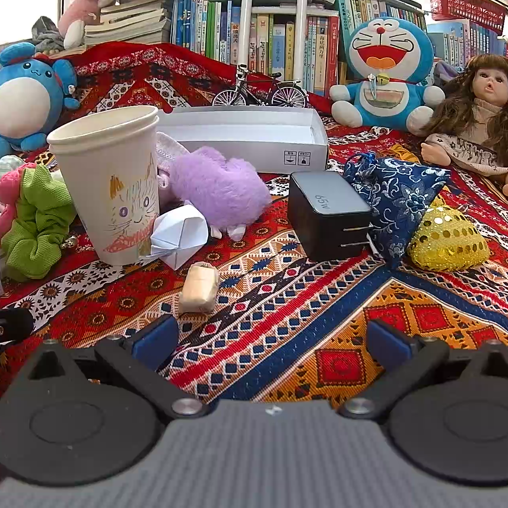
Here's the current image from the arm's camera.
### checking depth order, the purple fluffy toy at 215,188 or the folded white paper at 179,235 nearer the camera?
The folded white paper.

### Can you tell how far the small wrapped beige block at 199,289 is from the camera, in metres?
0.159 metres.

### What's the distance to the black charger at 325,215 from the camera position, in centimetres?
17.9 centimetres.

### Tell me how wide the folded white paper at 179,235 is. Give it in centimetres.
4.2 centimetres.

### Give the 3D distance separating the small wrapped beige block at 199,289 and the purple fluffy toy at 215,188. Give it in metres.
0.077 metres.

